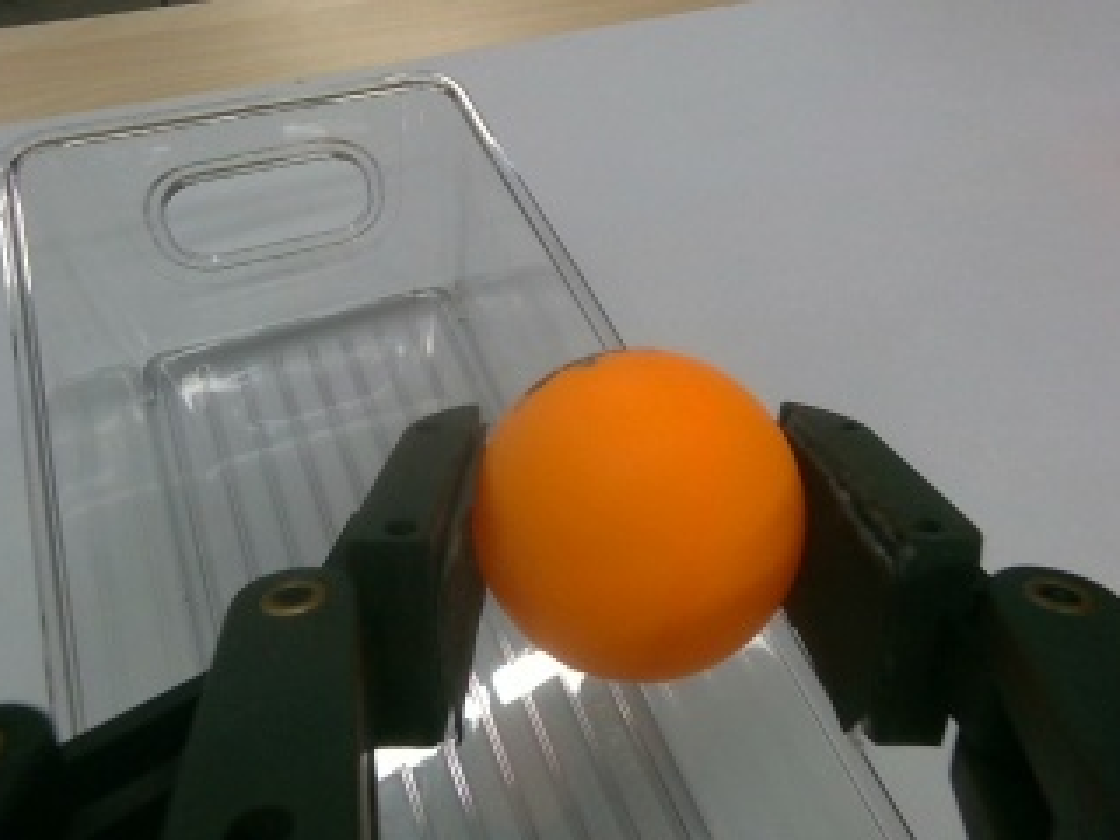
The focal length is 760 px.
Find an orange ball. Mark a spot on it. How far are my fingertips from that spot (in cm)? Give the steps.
Where the fingertips would meet: pixel (621, 471), depth ≈ 11.4 cm
Orange ball: pixel (642, 484), depth ≈ 6.6 cm
Forward = object depth − fingertip depth = 6.6 − 11.4 = -4.8 cm
Right of the fingertips ≈ -0.2 cm
Down from the fingertips ≈ -0.2 cm
Distance = √(forward² + right² + down²) = √((-4.8)² + (-0.2)² + (-0.2)²) = 4.8 cm
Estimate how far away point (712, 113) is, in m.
0.303
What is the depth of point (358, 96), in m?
0.176
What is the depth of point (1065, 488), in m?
0.227
